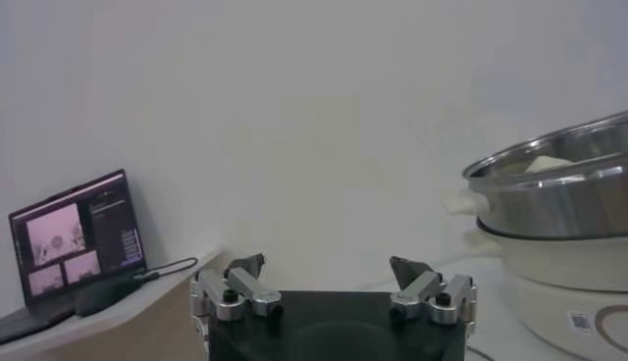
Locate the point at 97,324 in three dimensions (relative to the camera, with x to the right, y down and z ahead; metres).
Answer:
(-0.321, 0.209, 0.470)

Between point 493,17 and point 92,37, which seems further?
point 92,37

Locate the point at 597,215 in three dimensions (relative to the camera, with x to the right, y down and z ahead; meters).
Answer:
(0.254, 0.030, 0.288)

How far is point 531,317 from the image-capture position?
15.48 inches

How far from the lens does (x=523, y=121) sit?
0.67 m

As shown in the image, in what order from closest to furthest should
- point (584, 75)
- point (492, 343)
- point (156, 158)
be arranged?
point (492, 343) → point (584, 75) → point (156, 158)

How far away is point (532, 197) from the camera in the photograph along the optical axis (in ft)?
1.07

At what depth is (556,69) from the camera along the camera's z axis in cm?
65.2

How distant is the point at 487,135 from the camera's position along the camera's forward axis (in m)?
0.68

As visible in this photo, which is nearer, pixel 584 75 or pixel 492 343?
pixel 492 343

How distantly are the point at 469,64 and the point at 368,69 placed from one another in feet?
0.69

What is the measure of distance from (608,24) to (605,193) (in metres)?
0.58

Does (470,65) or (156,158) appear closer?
(470,65)

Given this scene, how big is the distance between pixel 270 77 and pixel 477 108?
1.510 ft

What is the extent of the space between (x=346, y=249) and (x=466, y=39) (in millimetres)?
522

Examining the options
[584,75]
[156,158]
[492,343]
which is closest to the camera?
[492,343]

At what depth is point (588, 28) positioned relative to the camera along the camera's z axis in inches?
25.14

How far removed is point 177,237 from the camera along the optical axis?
81.3 centimetres

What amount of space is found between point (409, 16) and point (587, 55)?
14.24 inches

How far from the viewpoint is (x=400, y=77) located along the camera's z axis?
700 mm

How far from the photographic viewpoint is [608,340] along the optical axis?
31.2 centimetres

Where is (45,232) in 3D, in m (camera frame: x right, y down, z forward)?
(-0.720, 0.136, 0.852)

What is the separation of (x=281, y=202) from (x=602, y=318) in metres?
0.58
